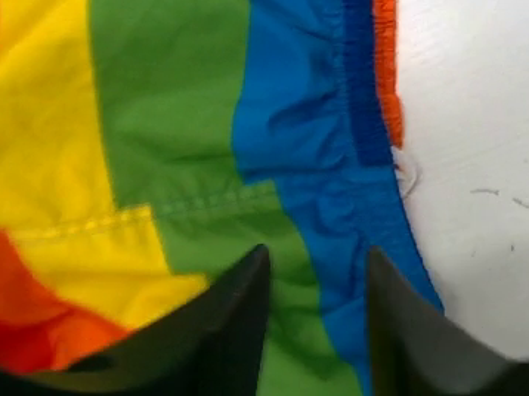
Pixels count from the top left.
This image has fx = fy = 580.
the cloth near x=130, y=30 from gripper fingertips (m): 0.175
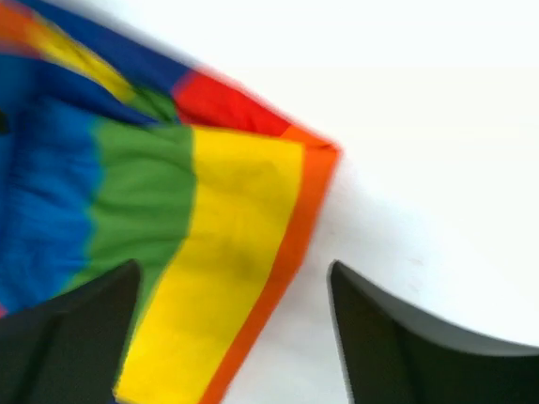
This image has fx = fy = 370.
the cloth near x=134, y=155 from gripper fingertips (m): 0.151
